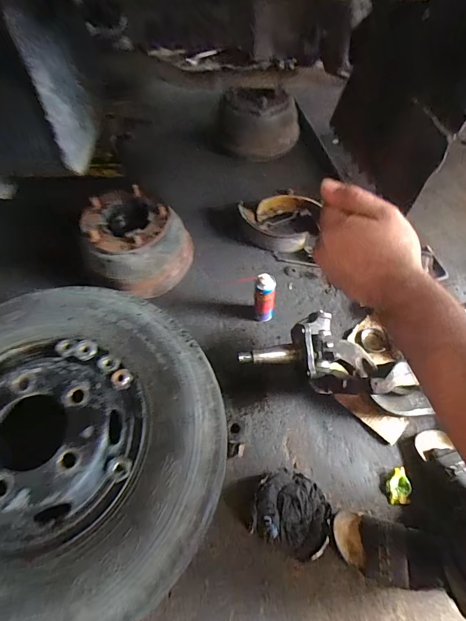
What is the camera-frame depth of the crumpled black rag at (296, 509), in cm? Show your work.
Edges: (295, 469), (295, 559)
Actual size across the line of sight ≈ 19.1 cm
Size in pixels = 559 - 469 = 90 px
Focal length ≈ 360 px
Distance from the camera = focal length · actual size / size in pixels = 360 · 19.1 / 90 = 76.4 cm
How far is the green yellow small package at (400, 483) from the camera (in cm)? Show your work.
Edges: (398, 467), (398, 505)
Actual size across the line of sight ≈ 8.7 cm
Size in pixels = 505 - 467 = 38 px
Distance from the camera = focal length · actual size / size in pixels = 360 · 8.7 / 38 = 82.4 cm
